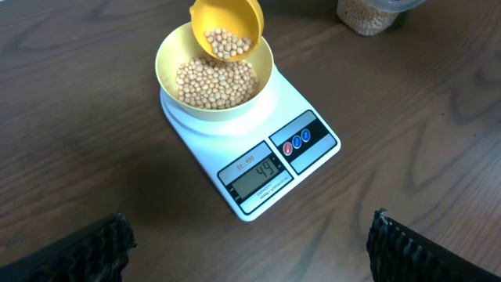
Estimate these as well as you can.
Question: How far do I need to slide sideways to line up with the bright yellow scoop located at (228, 27)? A rough figure will do.
Answer: 1 inch left, roughly.

Question: What's the hand-relative offset to the pale-yellow bowl located at (215, 78)? A rough figure will do.
Answer: About 2 inches left, 0 inches up and 9 inches forward.

Question: So if I just push forward from here, do I pass within 1 inch of the white scale located at (250, 149)? Write 1 for yes and 0 for no.
Answer: 0

Question: How far back from the lens is the bright yellow scoop located at (228, 27)? A rough figure will do.
Answer: Its depth is about 10 inches.

Question: What's the approach distance from the fingertips to the white scale located at (250, 149)? A rough figure will do.
Answer: About 7 inches.

